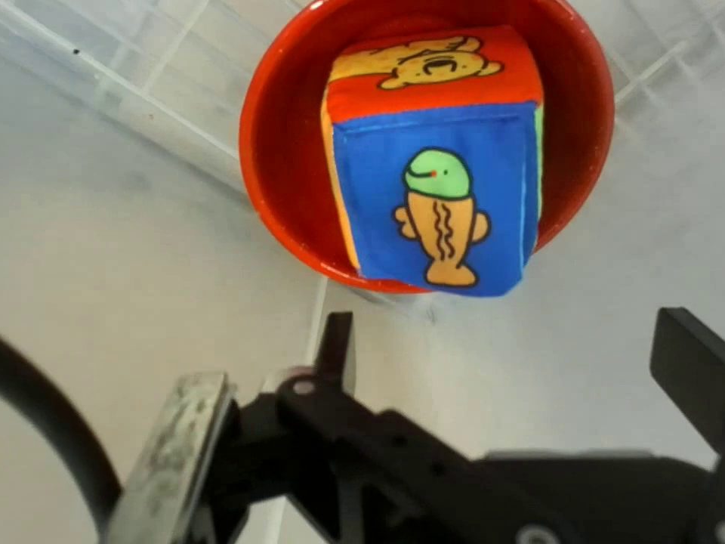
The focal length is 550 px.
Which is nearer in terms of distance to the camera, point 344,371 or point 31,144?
point 344,371

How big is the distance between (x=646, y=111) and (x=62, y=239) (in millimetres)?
271

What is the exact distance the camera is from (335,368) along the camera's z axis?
126mm

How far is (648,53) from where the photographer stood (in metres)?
0.248

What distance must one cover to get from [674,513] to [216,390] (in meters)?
0.084

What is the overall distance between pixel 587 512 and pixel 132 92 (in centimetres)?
26.2

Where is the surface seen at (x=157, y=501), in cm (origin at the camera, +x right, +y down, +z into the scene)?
(-3.1, 3.5, 8.7)

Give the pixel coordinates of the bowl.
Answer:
(282, 150)

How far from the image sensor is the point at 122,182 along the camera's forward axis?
0.262 meters

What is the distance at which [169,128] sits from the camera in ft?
0.915

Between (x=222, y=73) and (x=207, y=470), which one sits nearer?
(x=207, y=470)

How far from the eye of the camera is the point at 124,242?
0.245 meters

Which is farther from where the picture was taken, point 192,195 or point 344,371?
point 192,195

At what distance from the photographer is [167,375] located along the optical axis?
0.744 feet

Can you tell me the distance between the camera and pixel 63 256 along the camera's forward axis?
0.737 ft

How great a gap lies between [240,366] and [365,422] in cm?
16.5

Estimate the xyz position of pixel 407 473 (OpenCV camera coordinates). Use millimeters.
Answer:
(7, 31, 85)

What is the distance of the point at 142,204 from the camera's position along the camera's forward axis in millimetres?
262
